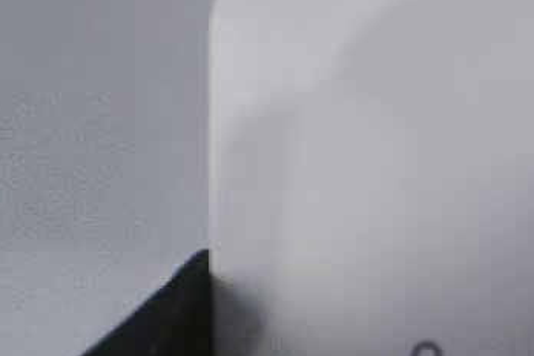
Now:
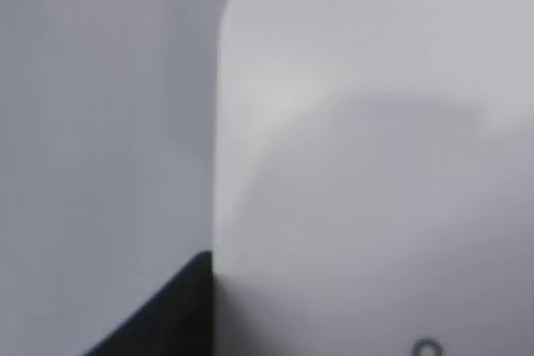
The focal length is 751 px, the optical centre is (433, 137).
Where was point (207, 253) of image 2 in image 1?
on the gripper
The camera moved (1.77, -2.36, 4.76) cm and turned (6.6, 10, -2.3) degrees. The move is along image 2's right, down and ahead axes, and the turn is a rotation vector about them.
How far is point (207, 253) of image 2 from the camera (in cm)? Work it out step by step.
Match in image 1: it moves with the camera, so can't triangulate
Estimated depth ≈ 11.1 cm
